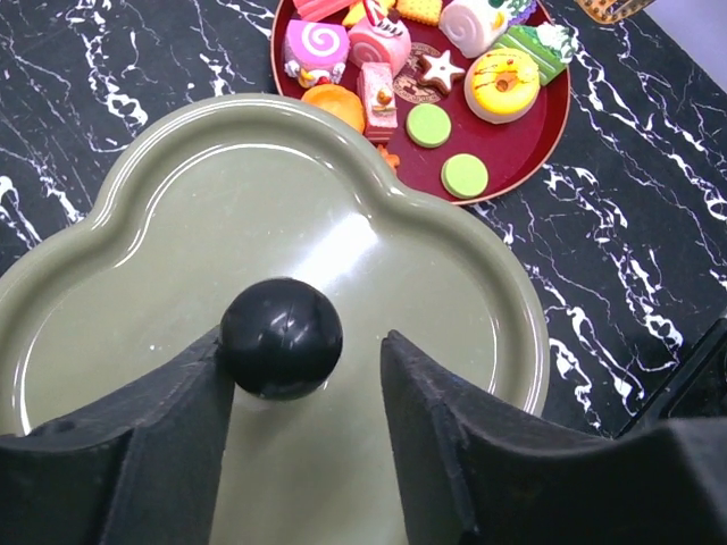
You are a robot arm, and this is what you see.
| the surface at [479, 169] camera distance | 48.7 centimeters |
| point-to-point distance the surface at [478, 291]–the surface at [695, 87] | 55.6 centimeters |
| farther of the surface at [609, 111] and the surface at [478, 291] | The surface at [609, 111] |
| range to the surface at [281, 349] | 11.1 centimeters |
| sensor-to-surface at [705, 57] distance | 60.1 centimeters |
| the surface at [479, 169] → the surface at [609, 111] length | 18.2 centimeters |
